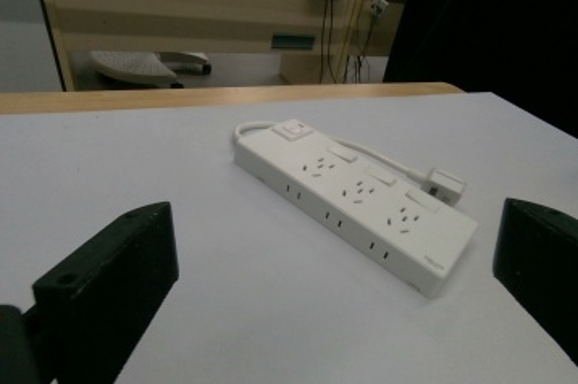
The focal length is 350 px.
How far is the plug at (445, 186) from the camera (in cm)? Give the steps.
True span ≈ 3.4 cm
Endpoints: (426, 177), (461, 194)
Span in the image = √((461 − 426)² + (194 − 177)²) = 39 px
Distance from the camera = focal length × true span / span in the image = 350 × 3.4 / 39 = 30.5 cm
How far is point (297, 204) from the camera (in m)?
0.304
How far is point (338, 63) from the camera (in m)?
1.705
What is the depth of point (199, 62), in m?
2.003
